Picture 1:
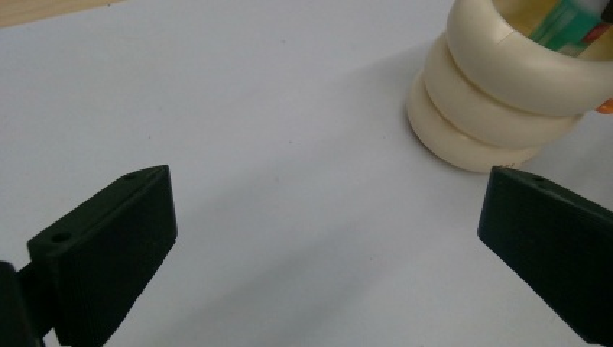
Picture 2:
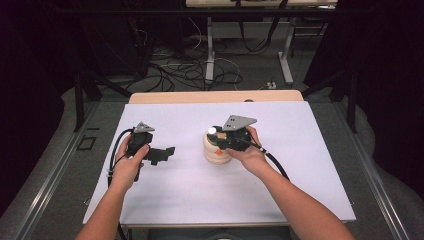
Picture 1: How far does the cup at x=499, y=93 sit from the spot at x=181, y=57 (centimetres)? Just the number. 23.3
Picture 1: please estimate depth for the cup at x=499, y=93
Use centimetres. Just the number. 16.6
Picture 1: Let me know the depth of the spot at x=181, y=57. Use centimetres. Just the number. 25.9
